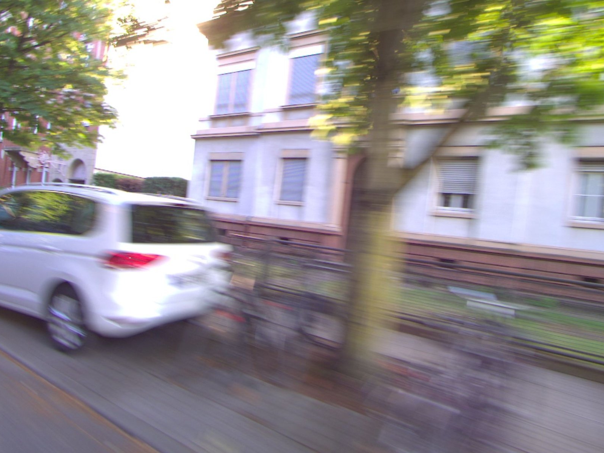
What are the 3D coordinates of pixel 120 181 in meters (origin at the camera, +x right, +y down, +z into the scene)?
(-9.16, -2.18, 19.67)

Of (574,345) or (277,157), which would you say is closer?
(574,345)

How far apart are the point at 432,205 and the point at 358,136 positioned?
828cm

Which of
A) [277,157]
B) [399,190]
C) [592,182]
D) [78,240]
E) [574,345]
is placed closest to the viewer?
[399,190]

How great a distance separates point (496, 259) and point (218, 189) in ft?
37.8

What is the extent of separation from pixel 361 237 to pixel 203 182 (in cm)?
1456

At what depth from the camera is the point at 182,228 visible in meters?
5.23

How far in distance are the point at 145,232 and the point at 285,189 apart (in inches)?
387

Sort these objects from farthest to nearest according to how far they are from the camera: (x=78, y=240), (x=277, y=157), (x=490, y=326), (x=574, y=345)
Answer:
(x=277, y=157) → (x=490, y=326) → (x=574, y=345) → (x=78, y=240)

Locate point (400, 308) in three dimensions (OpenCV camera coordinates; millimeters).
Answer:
(1558, 1241, 5743)

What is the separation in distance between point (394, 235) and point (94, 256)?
292 centimetres

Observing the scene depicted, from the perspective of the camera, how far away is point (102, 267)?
3719mm

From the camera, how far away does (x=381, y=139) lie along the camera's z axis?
330cm

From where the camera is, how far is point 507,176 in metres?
9.80

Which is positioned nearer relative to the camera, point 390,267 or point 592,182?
point 390,267

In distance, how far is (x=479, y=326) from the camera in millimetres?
5841

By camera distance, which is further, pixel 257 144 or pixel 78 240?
pixel 257 144

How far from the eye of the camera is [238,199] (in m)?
15.8

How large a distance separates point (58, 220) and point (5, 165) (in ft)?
105

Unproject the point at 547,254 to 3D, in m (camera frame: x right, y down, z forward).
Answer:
(6.43, 0.70, 9.34)

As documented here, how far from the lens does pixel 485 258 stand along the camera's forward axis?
9.85m

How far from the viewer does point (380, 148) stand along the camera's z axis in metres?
3.32

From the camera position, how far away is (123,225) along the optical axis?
3.79 metres
